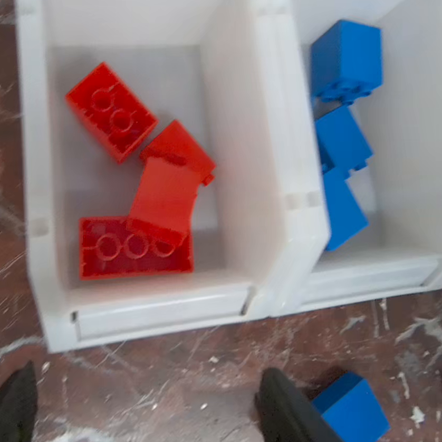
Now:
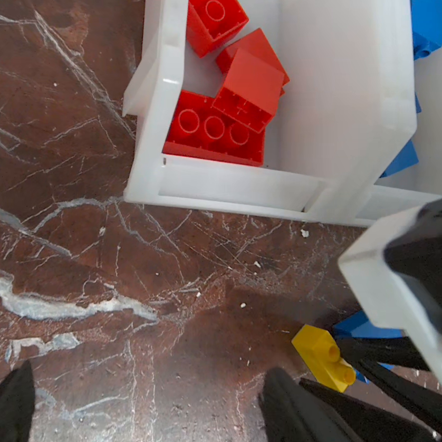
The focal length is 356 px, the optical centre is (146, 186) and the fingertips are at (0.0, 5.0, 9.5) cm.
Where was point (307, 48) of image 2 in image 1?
[228, 126]
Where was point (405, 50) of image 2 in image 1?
[306, 149]
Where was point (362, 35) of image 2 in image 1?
[260, 135]
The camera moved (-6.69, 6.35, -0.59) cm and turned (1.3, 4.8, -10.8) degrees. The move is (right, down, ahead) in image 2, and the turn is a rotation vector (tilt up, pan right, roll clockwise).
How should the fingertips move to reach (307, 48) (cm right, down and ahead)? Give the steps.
Match in image 1: (228, 126)
Lens distortion: small
Without the rotation = (228, 126) rotated by (-1.3, -4.8, 10.8) degrees = (206, 148)
Parallax in x = 206 - 307 = -101 px
Pixels from centre = 206 - 146 = 60 px
Depth = (focal length * move right - pixels from centre * move ahead) / parallax = (356 * (-6.69) - 60 * (-0.59)) / (-101) = (-2381.64 - (-35.4)) / (-101) = -2346.24 / (-101) = 23.2 cm
Right of the camera: about 10.5 cm
Down from the camera: about -8.4 cm
From the fingertips = (right, down, depth) - fingertips = (10.5, -8.4, 23.2) - (0.0, 5.0, 9.5) = (10.5, -13.4, 13.7) cm
Is that point where the fingertips would close? no
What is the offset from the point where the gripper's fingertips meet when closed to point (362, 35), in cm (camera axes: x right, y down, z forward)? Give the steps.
Match in image 1: (260, 135)
Lens distortion: small
Without the rotation = (260, 135) rotated by (-1.3, -4.8, 10.8) degrees = (234, 163)
Parallax in x = 234 - 362 = -128 px
Pixels from centre = 234 - 146 = 88 px
Depth = (focal length * move right - pixels from centre * move ahead) / parallax = (356 * (-6.69) - 88 * (-0.59)) / (-128) = (-2381.64 - (-51.92)) / (-128) = -2329.72 / (-128) = 18.2 cm
Right of the camera: about 11.1 cm
Down from the camera: about -7.3 cm
From the fingertips = (right, down, depth) - fingertips = (11.1, -7.3, 18.2) - (0.0, 5.0, 9.5) = (11.1, -12.3, 8.7) cm
Is that point where the fingertips would close? no
